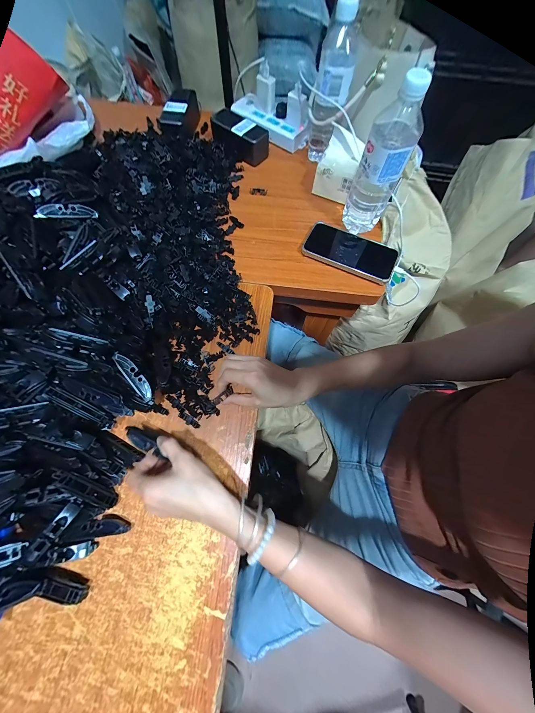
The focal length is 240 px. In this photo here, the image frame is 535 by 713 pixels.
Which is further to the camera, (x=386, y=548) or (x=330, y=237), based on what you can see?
(x=330, y=237)

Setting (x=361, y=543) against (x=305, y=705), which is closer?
(x=361, y=543)

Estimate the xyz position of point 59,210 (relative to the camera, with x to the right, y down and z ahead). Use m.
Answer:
(-0.309, -0.217, 0.357)

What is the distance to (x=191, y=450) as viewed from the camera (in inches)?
13.28

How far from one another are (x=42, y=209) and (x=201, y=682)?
62.6cm

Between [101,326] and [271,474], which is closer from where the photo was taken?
[101,326]

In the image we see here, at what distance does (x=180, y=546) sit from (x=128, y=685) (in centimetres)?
12.9

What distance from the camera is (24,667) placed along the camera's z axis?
261 millimetres

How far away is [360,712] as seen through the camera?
0.657 metres

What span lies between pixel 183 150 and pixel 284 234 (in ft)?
0.825

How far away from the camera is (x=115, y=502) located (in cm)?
30.9

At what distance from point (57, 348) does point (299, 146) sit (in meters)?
0.619

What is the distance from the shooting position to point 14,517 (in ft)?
0.862

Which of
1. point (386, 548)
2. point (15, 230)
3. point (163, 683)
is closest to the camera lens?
point (163, 683)

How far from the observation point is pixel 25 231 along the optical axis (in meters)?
0.315

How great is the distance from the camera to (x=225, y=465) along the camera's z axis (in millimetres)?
333

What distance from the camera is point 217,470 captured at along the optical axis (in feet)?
1.080

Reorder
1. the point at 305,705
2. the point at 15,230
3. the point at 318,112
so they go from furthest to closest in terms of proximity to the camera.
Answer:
the point at 305,705
the point at 318,112
the point at 15,230

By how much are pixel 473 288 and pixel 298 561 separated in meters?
0.734

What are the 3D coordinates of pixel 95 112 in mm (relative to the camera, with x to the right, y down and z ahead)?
(-405, -575, 567)

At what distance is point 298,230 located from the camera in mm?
478

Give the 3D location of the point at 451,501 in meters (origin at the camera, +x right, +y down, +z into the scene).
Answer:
(0.211, 0.167, 0.276)

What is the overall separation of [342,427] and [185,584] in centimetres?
33.5
